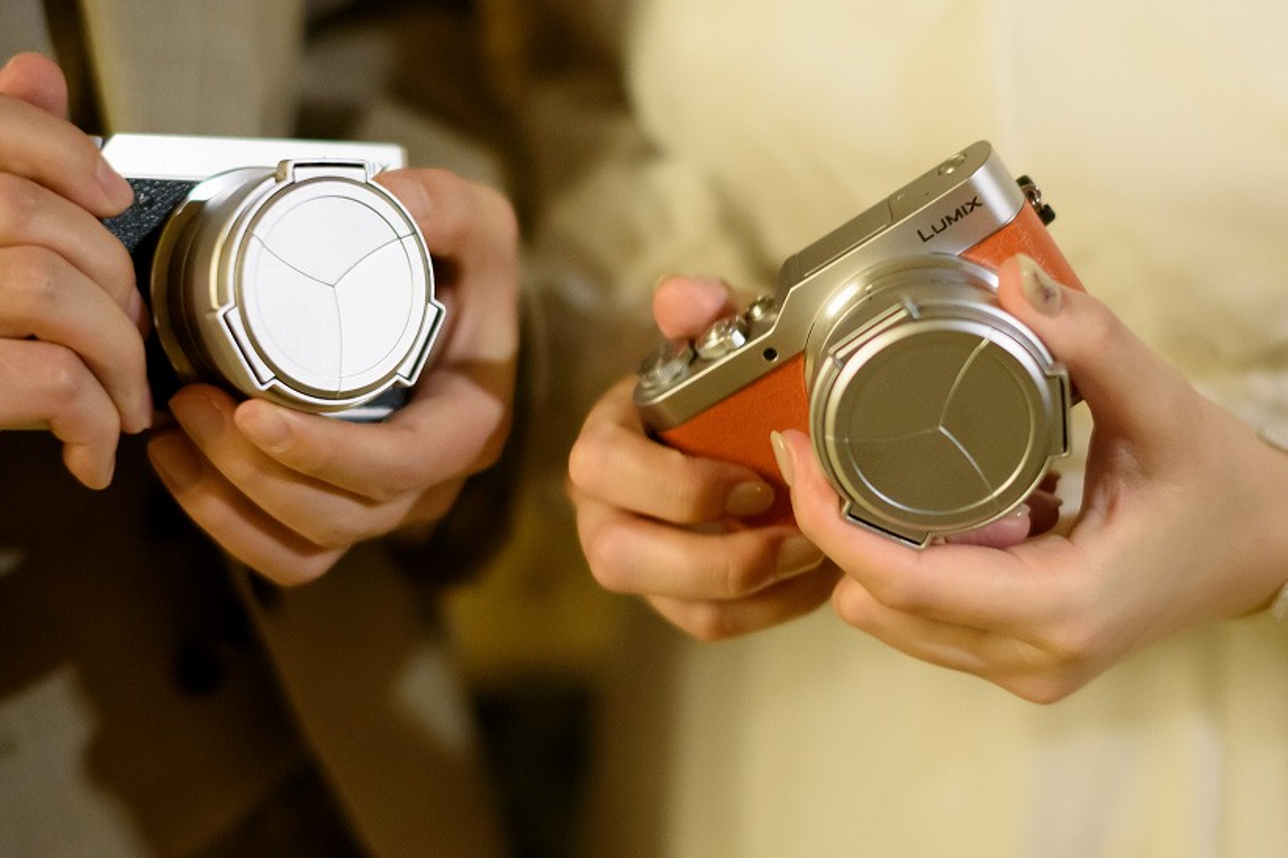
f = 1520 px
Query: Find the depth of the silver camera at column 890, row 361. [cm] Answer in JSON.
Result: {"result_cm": 33.7}
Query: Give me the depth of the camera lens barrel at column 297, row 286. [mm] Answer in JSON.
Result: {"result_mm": 360}
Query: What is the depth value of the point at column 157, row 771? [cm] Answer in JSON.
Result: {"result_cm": 47.6}
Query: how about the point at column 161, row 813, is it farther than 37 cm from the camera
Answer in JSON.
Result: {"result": true}
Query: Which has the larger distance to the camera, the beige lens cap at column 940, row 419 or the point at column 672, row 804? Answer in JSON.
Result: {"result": "point at column 672, row 804"}
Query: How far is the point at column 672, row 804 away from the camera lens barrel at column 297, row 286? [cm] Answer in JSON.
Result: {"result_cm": 25.1}
